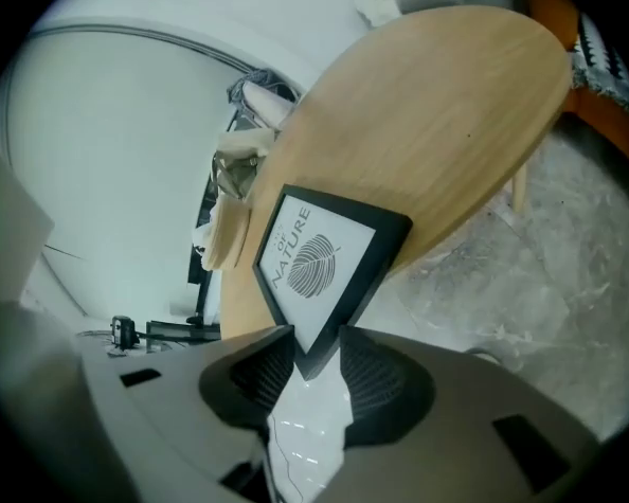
[request] Estimate the distance from the camera to the surface at (429,122). Tell me briefly.
[reply] 87 millimeters.
[request] Camera distance of the surface at (371,141)? Tell me briefly.
[reply] The surface at (371,141) sits about 132 millimeters away.
[request] How distant is the surface at (371,141) from the surface at (323,119)? Tell me briefly.
[reply] That's roughly 145 millimeters.
[request] What is the direct line distance between the surface at (435,218) and the surface at (429,122)? Tell me briefly.
[reply] Best guess: 83 millimeters.
[request] Which is farther out, the surface at (323,119) or the surface at (276,319)? Tell me briefly.
[reply] I think the surface at (323,119).
[request] The surface at (275,128) — depth? Tell me briefly.
[reply] 600 millimeters or so.
[request] Give the depth of the surface at (447,157) relative to the camera. Tell me briefly.
[reply] I'd say 77 millimeters.
[request] How far into the scene is the surface at (435,218), counting from the camera? Tell me briefly.
[reply] Roughly 81 millimeters.
